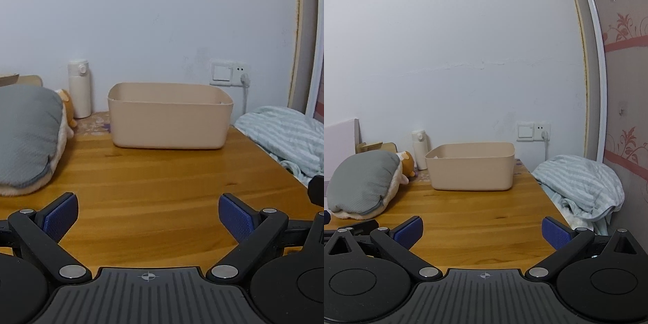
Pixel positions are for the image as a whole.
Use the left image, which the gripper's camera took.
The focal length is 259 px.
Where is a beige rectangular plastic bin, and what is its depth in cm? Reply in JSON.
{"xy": [170, 124], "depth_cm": 56.8}
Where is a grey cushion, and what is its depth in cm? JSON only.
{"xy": [4, 133], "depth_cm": 43.1}
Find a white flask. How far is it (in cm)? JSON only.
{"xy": [79, 89], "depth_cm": 75.3}
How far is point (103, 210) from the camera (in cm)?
40.6
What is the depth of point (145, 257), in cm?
31.9
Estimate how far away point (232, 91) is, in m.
0.93
